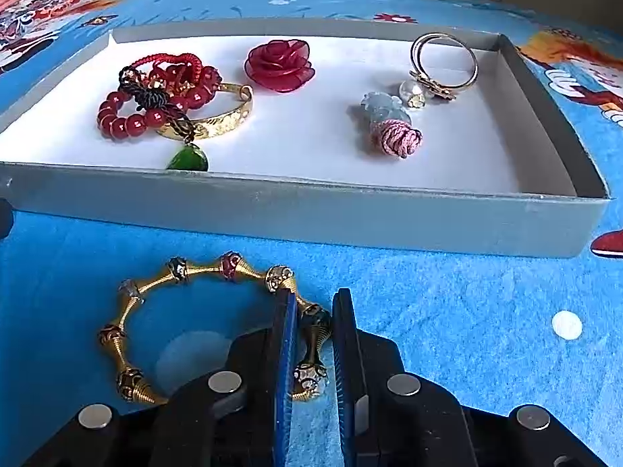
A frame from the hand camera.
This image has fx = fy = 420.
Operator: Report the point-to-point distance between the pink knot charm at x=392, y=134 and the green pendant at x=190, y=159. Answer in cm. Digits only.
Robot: 9.2
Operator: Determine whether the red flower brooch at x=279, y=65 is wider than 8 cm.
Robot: No
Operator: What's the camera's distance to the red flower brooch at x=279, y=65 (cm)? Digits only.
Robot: 23.7
